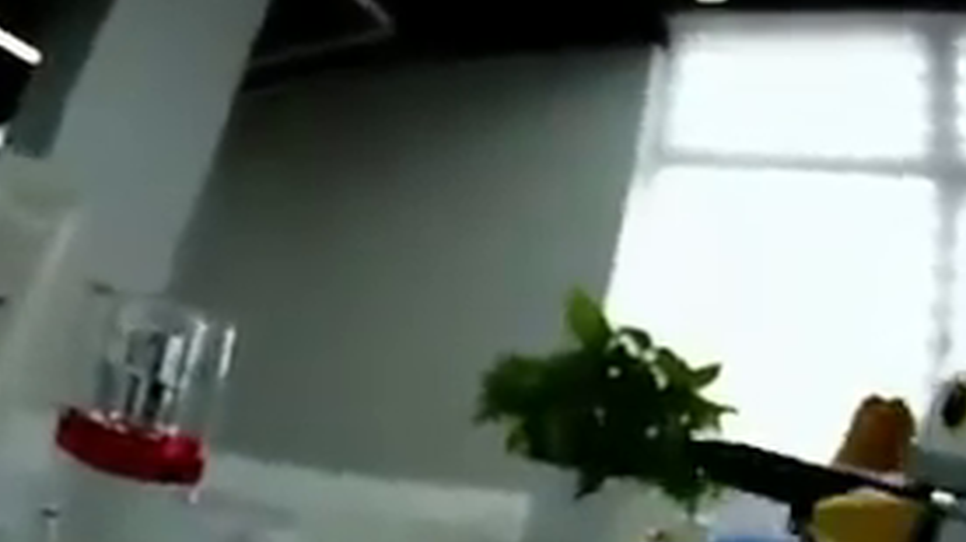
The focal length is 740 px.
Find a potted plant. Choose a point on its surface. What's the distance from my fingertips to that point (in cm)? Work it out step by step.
Where the fingertips would meet: at (477, 541), depth: about 12.4 cm
Potted plant: at (607, 407), depth: about 98.0 cm
Forward = object depth - fingertip depth = 98.0 - 12.4 = 85.6 cm
Right of the fingertips: about 15.7 cm
Down from the fingertips: about 15.4 cm
Distance = sqrt(forward^2 + right^2 + down^2) = sqrt(85.6^2 + 15.7^2 + 15.4^2) = 88.4 cm
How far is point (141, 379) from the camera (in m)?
0.184
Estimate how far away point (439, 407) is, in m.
2.803
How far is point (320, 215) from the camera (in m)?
3.424
